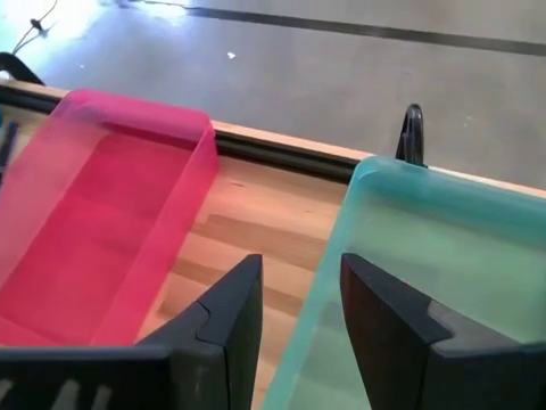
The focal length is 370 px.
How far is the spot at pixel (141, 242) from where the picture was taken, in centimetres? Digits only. 39.2
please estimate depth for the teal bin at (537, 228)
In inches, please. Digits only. 12.6
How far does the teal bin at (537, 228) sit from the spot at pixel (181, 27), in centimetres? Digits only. 210.9
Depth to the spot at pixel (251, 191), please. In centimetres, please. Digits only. 40.0
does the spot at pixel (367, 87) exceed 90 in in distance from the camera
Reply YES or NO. NO
